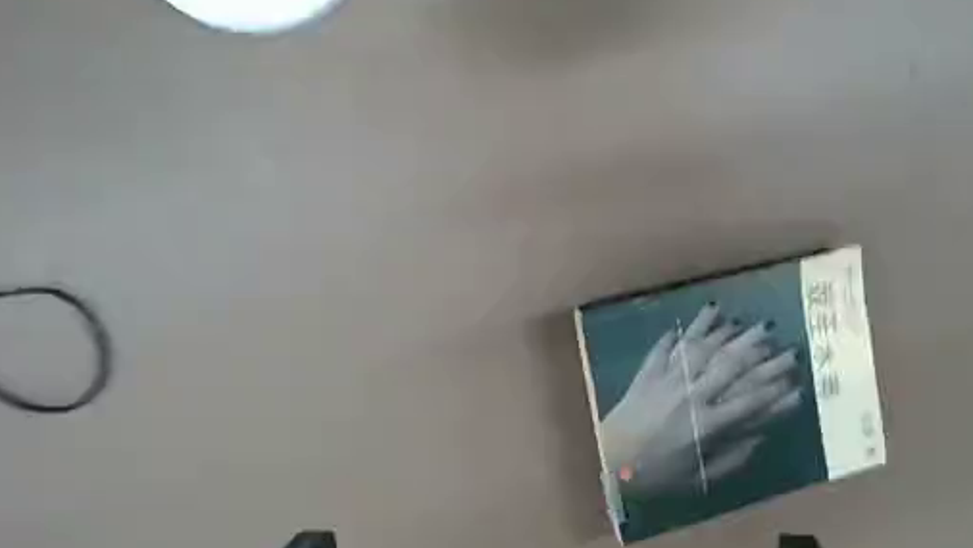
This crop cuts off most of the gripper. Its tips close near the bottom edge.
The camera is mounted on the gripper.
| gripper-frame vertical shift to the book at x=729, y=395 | down 5.5 centimeters |
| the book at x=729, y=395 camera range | 50.8 centimeters |
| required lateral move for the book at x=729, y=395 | right |
